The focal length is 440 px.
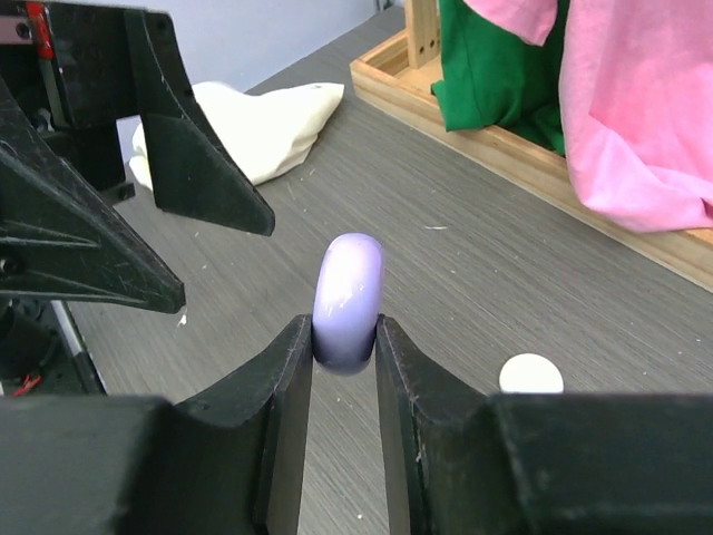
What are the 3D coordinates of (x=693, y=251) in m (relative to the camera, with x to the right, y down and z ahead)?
(0.299, -0.019, 0.377)

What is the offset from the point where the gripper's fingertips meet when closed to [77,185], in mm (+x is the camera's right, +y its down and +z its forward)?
(-96, -49, 7)

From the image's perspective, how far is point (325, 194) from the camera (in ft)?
1.78

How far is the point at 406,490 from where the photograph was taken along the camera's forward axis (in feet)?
0.22

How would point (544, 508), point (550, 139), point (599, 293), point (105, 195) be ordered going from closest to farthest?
1. point (544, 508)
2. point (105, 195)
3. point (599, 293)
4. point (550, 139)

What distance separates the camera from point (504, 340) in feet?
1.30

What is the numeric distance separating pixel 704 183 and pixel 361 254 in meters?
0.39

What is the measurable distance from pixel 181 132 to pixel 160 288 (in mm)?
96

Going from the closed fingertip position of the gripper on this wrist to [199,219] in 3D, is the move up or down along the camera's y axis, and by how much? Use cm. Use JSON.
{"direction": "up", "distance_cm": 4.7}

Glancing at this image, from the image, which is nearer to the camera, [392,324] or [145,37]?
[392,324]

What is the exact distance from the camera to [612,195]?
0.38 meters

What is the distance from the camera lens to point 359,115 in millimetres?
622

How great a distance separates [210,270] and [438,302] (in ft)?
0.86

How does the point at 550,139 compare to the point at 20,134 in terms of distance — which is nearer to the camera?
the point at 20,134

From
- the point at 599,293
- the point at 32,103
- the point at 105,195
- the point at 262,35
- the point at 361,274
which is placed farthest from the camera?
the point at 262,35

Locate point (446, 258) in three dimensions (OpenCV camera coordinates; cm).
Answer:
(10.0, -1.5, 45.9)

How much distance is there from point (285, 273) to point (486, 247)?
0.22 metres

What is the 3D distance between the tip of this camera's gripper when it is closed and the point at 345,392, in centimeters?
26.1

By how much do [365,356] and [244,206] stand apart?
0.403ft

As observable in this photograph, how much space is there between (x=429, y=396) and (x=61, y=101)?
203 millimetres

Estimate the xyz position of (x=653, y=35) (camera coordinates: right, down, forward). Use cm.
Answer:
(24.0, -18.8, 34.3)

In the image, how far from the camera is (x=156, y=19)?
0.21 metres

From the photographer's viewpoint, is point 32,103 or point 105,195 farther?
point 105,195

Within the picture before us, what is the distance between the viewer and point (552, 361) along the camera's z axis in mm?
379

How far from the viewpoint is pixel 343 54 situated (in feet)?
2.39

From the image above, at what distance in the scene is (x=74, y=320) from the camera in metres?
0.50

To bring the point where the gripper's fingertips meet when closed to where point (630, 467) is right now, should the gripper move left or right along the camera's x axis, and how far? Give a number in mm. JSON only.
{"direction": "right", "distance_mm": 22}
